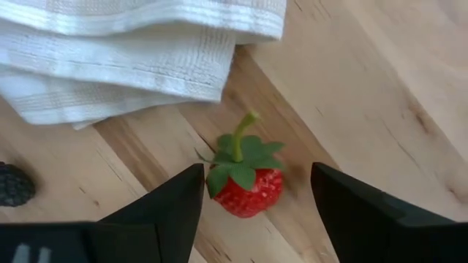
How long is a straight line from the fingertips to the strawberry at (x=246, y=185)? No need to be exact.
=> 2 centimetres
Would you say the dark berry at (x=14, y=185) is less than 24 centimetres from the gripper's fingertips?
=> yes
gripper to the white checked cloth at (x=139, y=50): go left or go right?
=> left
